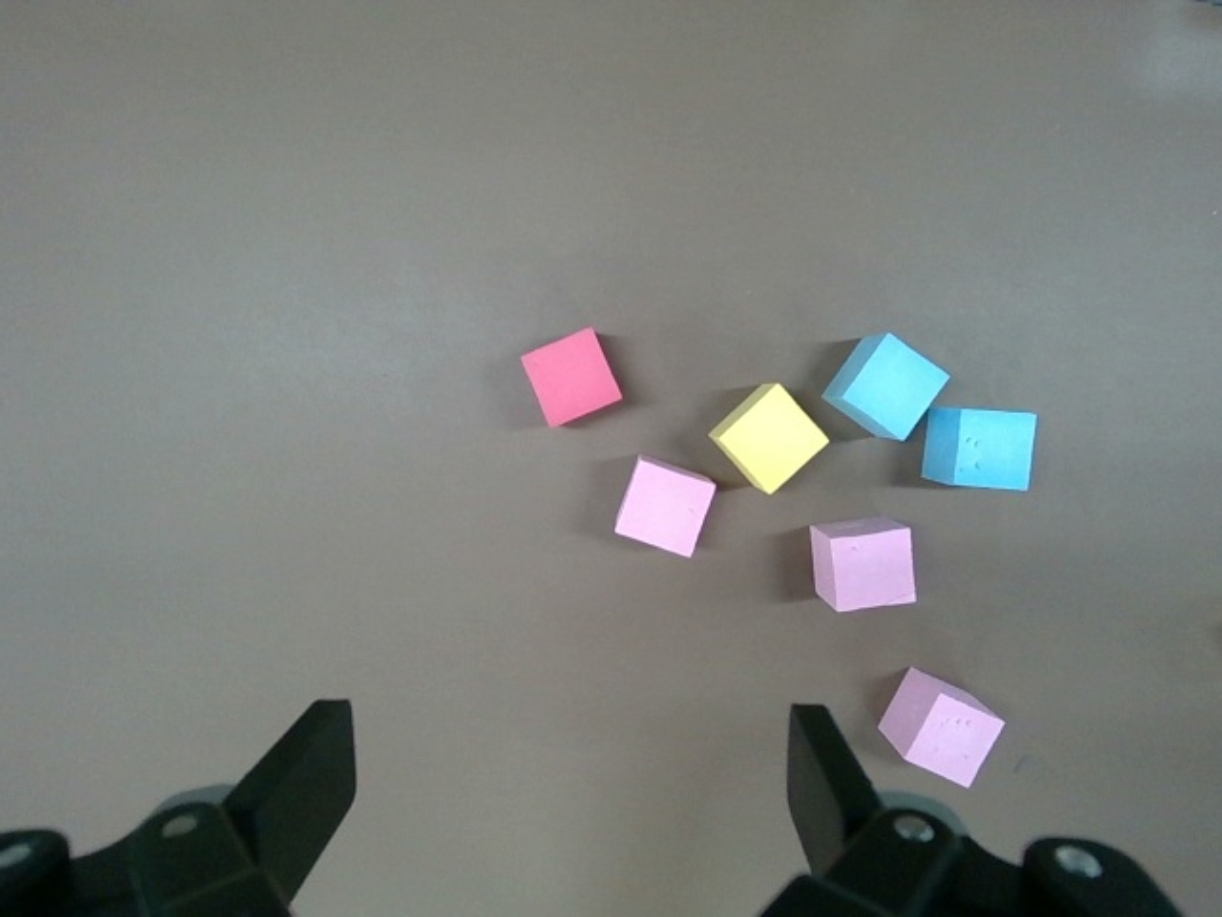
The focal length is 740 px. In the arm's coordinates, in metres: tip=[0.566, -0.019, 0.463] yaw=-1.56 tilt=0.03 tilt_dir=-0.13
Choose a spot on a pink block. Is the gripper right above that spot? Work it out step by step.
Pink block: at (663, 507)
Where the gripper would land: (604, 507)
Gap right in the image ≈ 0.047 m
Gap up in the image ≈ 0.006 m
Image right, in the arm's axes = (cos(yaw), sin(yaw)) = (cos(-1.56), sin(-1.56)) = (0.011, -1.000)
Image up, in the arm's axes = (-sin(yaw), cos(yaw)) = (1.000, 0.011)
Move = gap right · image right + gap up · image up = 0.047 · (0.011, -1.000) + 0.006 · (1.000, 0.011) = (0.007, -0.047) m
Goal = tip + move = (0.566, -0.019) + (0.007, -0.047) = (0.573, -0.066) m
Length of the move = √(0.007² + (-0.047)²) = 0.048 m
Lined up (within 0.02 m)? 0.048 ≥ 0.02, so no
